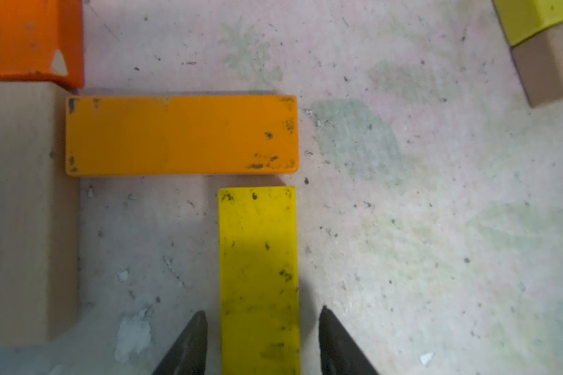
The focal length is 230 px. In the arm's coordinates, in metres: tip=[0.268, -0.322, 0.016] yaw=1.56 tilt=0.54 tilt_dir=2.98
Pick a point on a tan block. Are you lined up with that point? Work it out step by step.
Tan block: pixel (14, 211)
Spot straight below the gripper: (263, 312)
Gap right in the image ~ -0.087 m
Gap up in the image ~ 0.040 m
Image right, in the arm's axes = (cos(yaw), sin(yaw)) = (cos(1.56), sin(1.56)) = (0.011, 1.000)
Image up, in the arm's axes = (-sin(yaw), cos(yaw)) = (-1.000, 0.011)
Move = gap right * image right + gap up * image up = -0.087 * (0.011, 1.000) + 0.040 * (-1.000, 0.011) = (-0.041, -0.087) m
Target = tip + move = (0.268, -0.322) + (-0.041, -0.087) = (0.227, -0.409) m
Distance to move = sqrt((-0.041)**2 + (-0.087)**2) = 0.096 m
Lined up (within 0.02 m)? 0.096 >= 0.02, so no
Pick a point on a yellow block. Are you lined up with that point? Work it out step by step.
Yellow block: pixel (258, 265)
Spot straight below the gripper: (263, 312)
Gap right in the image ~ -0.002 m
Gap up in the image ~ 0.021 m
Image right, in the arm's axes = (cos(yaw), sin(yaw)) = (cos(1.56), sin(1.56)) = (0.011, 1.000)
Image up, in the arm's axes = (-sin(yaw), cos(yaw)) = (-1.000, 0.011)
Move = gap right * image right + gap up * image up = -0.002 * (0.011, 1.000) + 0.021 * (-1.000, 0.011) = (-0.021, -0.002) m
Target = tip + move = (0.268, -0.322) + (-0.021, -0.002) = (0.247, -0.324) m
Distance to move = sqrt((-0.021)**2 + (-0.002)**2) = 0.021 m
Lined up (within 0.02 m)? 0.021 >= 0.02, so no
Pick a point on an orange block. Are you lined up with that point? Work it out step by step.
Orange block: pixel (24, 20)
Spot straight below the gripper: (263, 312)
Gap right in the image ~ -0.086 m
Gap up in the image ~ 0.104 m
Image right, in the arm's axes = (cos(yaw), sin(yaw)) = (cos(1.56), sin(1.56)) = (0.011, 1.000)
Image up, in the arm's axes = (-sin(yaw), cos(yaw)) = (-1.000, 0.011)
Move = gap right * image right + gap up * image up = -0.086 * (0.011, 1.000) + 0.104 * (-1.000, 0.011) = (-0.105, -0.085) m
Target = tip + move = (0.268, -0.322) + (-0.105, -0.085) = (0.163, -0.407) m
Distance to move = sqrt((-0.105)**2 + (-0.085)**2) = 0.135 m
Lined up (within 0.02 m)? 0.135 >= 0.02, so no
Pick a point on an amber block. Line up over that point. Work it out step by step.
Amber block: pixel (181, 136)
Spot straight below the gripper: (263, 312)
Gap right in the image ~ -0.031 m
Gap up in the image ~ 0.065 m
Image right, in the arm's axes = (cos(yaw), sin(yaw)) = (cos(1.56), sin(1.56)) = (0.011, 1.000)
Image up, in the arm's axes = (-sin(yaw), cos(yaw)) = (-1.000, 0.011)
Move = gap right * image right + gap up * image up = -0.031 * (0.011, 1.000) + 0.065 * (-1.000, 0.011) = (-0.065, -0.030) m
Target = tip + move = (0.268, -0.322) + (-0.065, -0.030) = (0.203, -0.352) m
Distance to move = sqrt((-0.065)**2 + (-0.030)**2) = 0.072 m
Lined up already (within 0.02 m)? 0.072 >= 0.02, so no
